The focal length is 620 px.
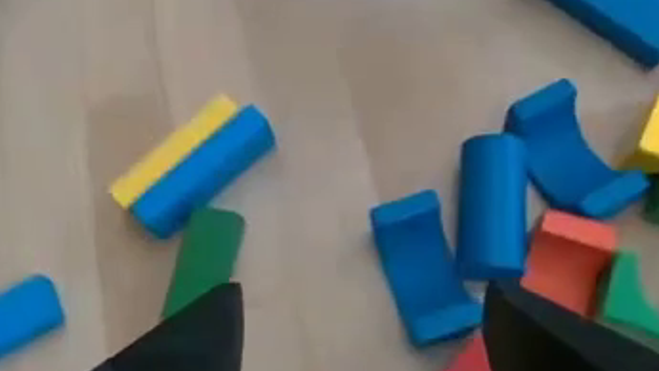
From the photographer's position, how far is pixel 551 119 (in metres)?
0.282

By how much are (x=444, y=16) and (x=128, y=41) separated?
0.175 metres

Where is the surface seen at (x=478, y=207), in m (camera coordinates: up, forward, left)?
(-0.010, 0.268, -0.064)

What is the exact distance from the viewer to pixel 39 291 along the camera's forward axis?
0.925 ft

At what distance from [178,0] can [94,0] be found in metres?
0.052

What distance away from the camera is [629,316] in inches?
9.55

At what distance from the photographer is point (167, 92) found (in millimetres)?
332

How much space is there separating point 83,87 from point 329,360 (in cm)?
20.1

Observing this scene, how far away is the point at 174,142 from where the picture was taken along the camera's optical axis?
0.962ft

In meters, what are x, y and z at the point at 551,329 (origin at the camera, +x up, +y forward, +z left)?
(-0.019, 0.083, -0.030)

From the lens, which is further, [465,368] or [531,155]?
[531,155]

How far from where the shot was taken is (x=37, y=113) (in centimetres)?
33.4

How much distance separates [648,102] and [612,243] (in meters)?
0.092

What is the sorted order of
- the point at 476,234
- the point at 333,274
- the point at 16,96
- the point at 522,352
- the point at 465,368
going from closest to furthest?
the point at 522,352, the point at 465,368, the point at 476,234, the point at 333,274, the point at 16,96

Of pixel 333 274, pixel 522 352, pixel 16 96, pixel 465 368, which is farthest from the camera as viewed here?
pixel 16 96

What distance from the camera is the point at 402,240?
271 mm

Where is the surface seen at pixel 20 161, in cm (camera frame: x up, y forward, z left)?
(1.3, 32.4, 16.6)

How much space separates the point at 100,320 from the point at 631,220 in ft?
0.825

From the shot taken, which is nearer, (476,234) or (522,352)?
(522,352)

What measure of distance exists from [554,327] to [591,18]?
0.275 meters

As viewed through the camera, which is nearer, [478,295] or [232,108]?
[478,295]

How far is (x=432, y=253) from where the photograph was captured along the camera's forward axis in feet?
0.891

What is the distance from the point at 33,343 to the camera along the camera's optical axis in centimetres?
28.7
